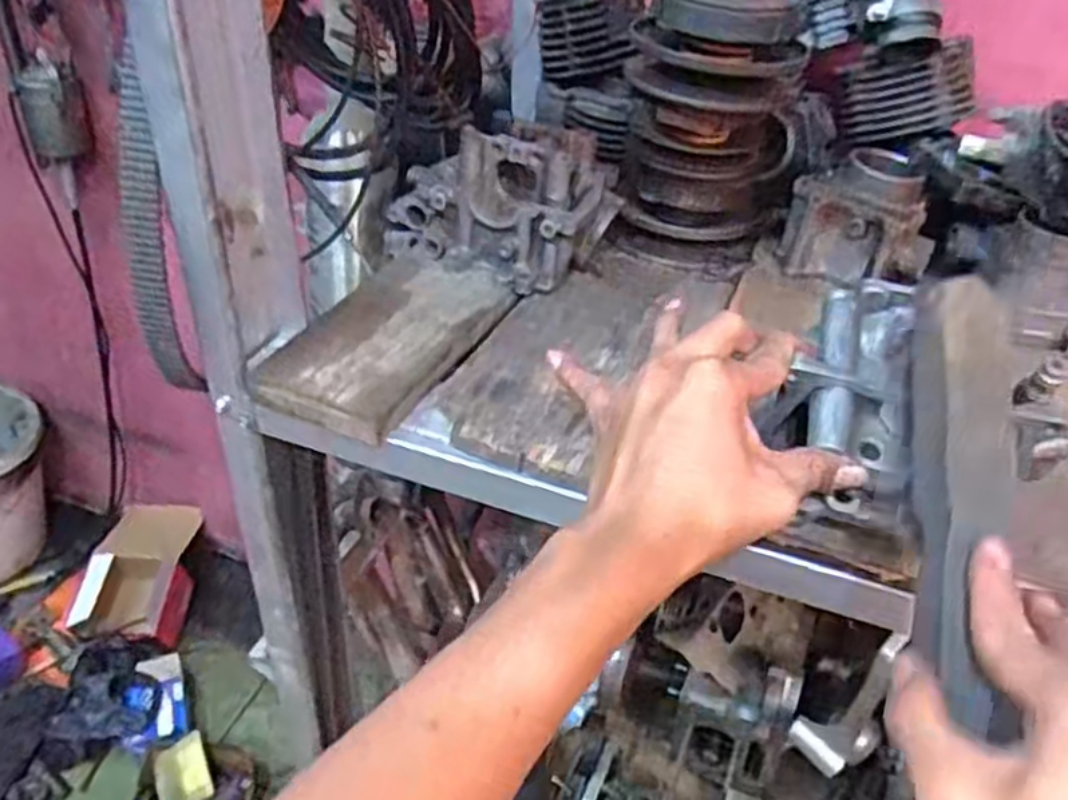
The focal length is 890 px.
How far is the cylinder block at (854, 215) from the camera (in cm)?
75.5
